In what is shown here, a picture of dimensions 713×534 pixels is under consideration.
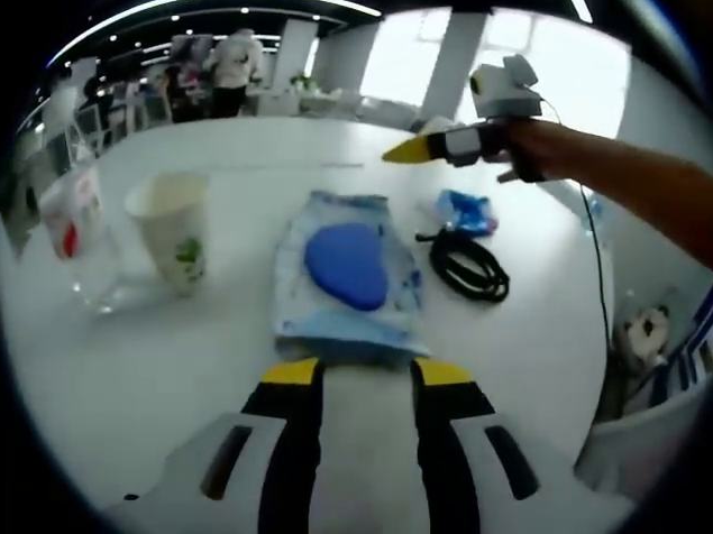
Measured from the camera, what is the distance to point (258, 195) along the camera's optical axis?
285 millimetres

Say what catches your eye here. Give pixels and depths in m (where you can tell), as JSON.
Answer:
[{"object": "clear blue-printed pouch", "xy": [350, 278]}, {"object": "coiled black cable", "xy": [471, 267]}, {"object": "clear bag", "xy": [79, 228]}, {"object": "paper cup", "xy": [174, 231], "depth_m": 0.114}, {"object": "white table", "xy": [221, 368], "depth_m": 0.124}, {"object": "small blue wrapper", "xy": [466, 210], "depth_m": 0.357}]

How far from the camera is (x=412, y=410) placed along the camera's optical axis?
5.16 inches

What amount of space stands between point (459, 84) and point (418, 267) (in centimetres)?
297.1

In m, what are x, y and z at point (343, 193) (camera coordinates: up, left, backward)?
(0.107, 0.020, -0.337)

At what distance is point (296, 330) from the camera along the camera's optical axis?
0.136 metres

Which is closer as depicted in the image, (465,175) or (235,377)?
(235,377)

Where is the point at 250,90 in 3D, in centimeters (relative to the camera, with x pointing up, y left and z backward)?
(224.3, 138.5, -220.8)

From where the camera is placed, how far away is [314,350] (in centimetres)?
14.3

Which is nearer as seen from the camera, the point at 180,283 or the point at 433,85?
the point at 180,283

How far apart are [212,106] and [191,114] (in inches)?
10.19

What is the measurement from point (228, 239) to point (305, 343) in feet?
0.464

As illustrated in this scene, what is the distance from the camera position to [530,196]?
2.642ft

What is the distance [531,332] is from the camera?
7.99 inches

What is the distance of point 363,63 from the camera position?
128.73 inches

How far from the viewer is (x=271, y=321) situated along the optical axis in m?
0.161

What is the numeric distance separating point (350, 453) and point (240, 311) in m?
0.122

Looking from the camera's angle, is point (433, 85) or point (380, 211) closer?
point (380, 211)
